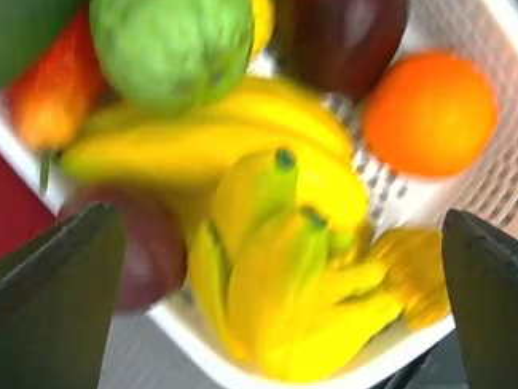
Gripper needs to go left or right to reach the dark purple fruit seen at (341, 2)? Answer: Right.
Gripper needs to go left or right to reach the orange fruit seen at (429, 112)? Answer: Right.
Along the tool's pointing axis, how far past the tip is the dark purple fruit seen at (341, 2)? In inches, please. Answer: 7.1 inches.
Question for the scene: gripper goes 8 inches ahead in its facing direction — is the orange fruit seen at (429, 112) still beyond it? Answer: No.
